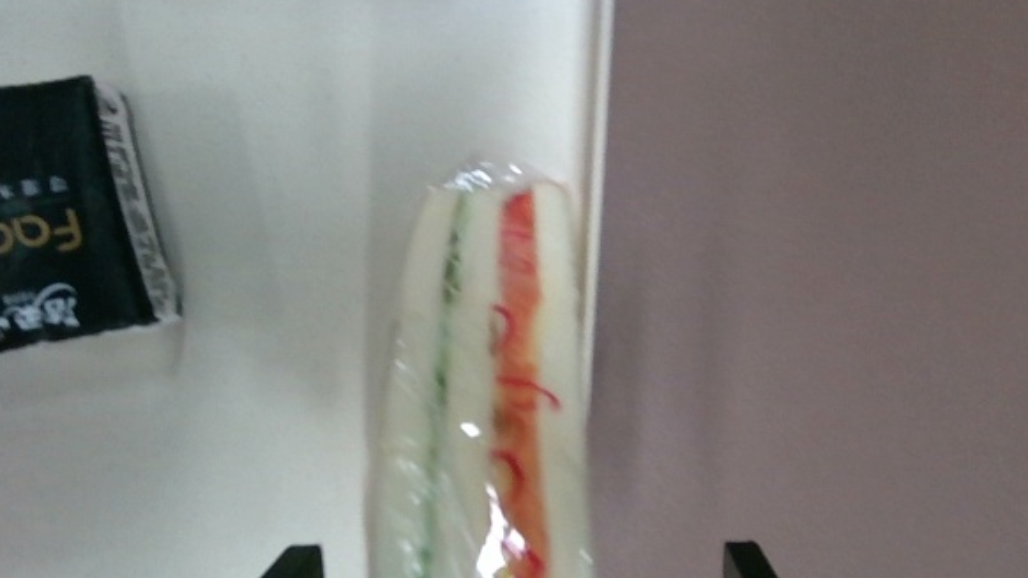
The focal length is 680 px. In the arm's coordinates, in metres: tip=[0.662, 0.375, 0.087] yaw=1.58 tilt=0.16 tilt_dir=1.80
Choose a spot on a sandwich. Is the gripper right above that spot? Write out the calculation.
Sandwich: pixel (479, 439)
Going straight down, the gripper lands at: (525, 523)
Offset right in the image ≈ -0.010 m
Offset up in the image ≈ 0.021 m
Image right, in the arm's axes = (cos(yaw), sin(yaw)) = (cos(1.58), sin(1.58)) = (-0.009, 1.000)
Image up, in the arm's axes = (-sin(yaw), cos(yaw)) = (-1.000, -0.009)
Move = offset right × image right + offset up × image up = -0.010 × (-0.009, 1.000) + 0.021 × (-1.000, -0.009) = (-0.021, -0.010) m
New position = tip + move = (0.662, 0.375) + (-0.021, -0.010) = (0.641, 0.365) m
Distance to move = √((-0.021)² + (-0.010)²) = 0.023 m
Lined up (within 0.02 m)? 0.023 ≥ 0.02, so no
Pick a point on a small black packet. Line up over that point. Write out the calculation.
Small black packet: pixel (71, 218)
Going straight down, the gripper lands at: (525, 523)
Offset right in the image ≈ -0.120 m
Offset up in the image ≈ 0.080 m
Image right, in the arm's axes = (cos(yaw), sin(yaw)) = (cos(1.58), sin(1.58)) = (-0.009, 1.000)
Image up, in the arm's axes = (-sin(yaw), cos(yaw)) = (-1.000, -0.009)
Move = offset right × image right + offset up × image up = -0.120 × (-0.009, 1.000) + 0.080 × (-1.000, -0.009) = (-0.079, -0.121) m
New position = tip + move = (0.662, 0.375) + (-0.079, -0.121) = (0.583, 0.254) m
Distance to move = √((-0.079)² + (-0.121)²) = 0.145 m
Lined up already (within 0.02 m)? 0.145 ≥ 0.02, so no
